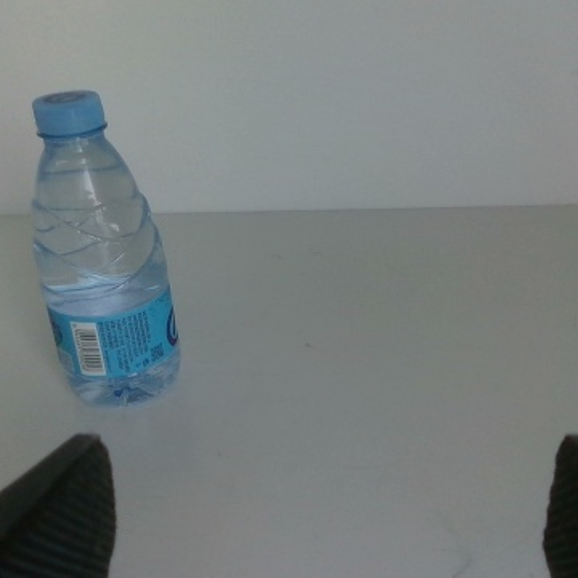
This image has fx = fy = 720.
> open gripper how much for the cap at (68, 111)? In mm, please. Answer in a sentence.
For the cap at (68, 111), the width is 30mm.
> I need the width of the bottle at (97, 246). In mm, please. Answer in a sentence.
A grasp on the bottle at (97, 246) requires a jaw opening of about 63mm.
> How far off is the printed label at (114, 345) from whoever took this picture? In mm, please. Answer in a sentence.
The depth of the printed label at (114, 345) is 385mm.
